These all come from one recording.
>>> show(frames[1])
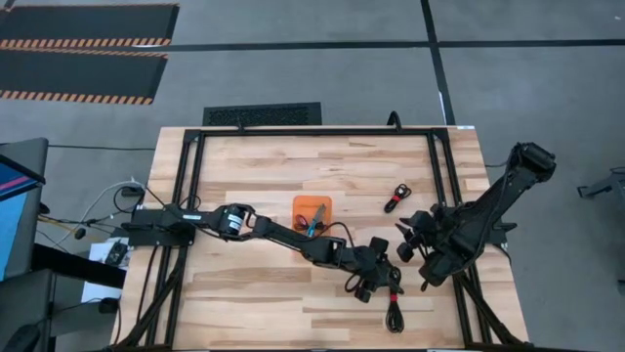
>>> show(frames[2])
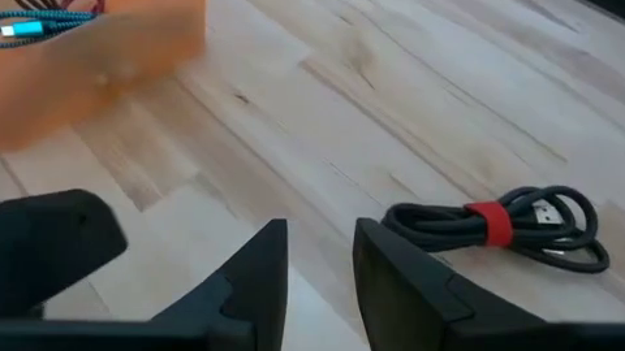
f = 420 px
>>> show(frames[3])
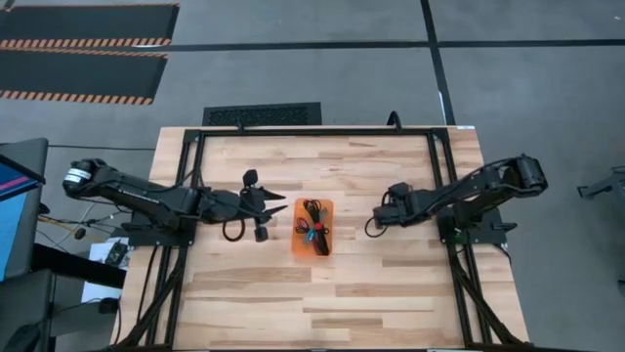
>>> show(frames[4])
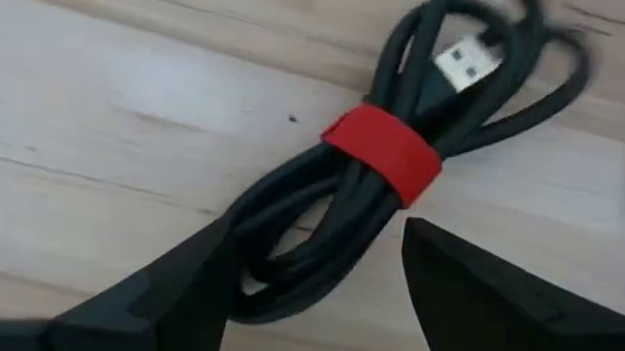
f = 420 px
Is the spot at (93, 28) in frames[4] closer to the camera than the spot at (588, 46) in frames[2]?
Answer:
yes
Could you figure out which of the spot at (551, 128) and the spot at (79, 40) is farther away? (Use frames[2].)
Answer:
the spot at (551, 128)
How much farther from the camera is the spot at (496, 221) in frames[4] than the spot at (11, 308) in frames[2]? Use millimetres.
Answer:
39 millimetres
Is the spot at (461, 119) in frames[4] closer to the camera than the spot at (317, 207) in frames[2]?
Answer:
yes
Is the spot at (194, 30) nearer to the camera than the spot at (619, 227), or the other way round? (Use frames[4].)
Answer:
the spot at (194, 30)
